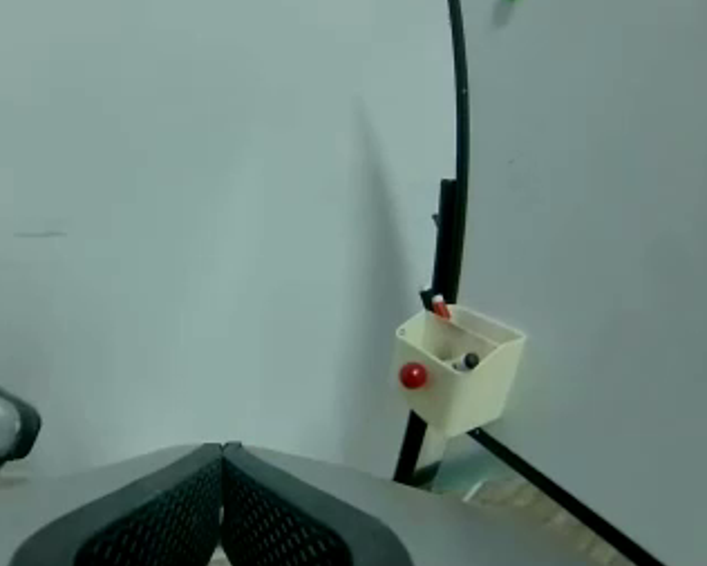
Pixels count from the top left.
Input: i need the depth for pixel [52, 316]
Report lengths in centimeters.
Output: ~53.3 cm.
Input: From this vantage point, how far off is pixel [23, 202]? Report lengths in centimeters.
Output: ~45.7 cm.
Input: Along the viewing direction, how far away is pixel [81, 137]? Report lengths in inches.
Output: ~19.7 in.
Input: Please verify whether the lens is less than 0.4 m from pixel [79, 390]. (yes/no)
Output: No.
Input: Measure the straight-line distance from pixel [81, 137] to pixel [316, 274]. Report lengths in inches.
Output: ~25.2 in.
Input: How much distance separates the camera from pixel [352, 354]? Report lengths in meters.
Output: ~0.983 m.
